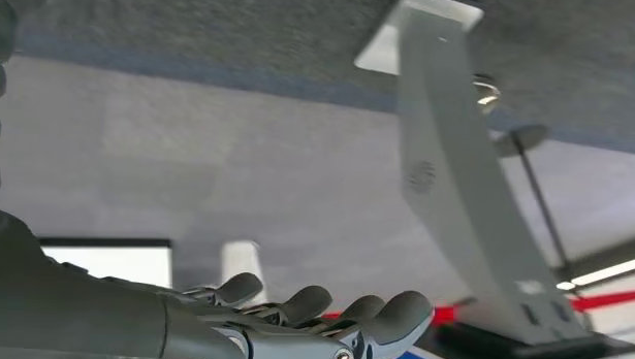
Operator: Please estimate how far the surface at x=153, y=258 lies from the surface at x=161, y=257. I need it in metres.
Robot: That's roughly 0.05 m.
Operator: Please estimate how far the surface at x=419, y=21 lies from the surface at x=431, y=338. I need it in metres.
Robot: That's roughly 0.93 m.
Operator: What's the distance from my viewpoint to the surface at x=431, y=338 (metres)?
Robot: Estimated at 1.11 m.
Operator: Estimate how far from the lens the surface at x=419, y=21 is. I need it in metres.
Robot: Estimated at 1.45 m.
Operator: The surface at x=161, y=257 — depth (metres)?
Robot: It's 2.91 m away.
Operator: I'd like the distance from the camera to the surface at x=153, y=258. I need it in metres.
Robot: About 2.89 m.
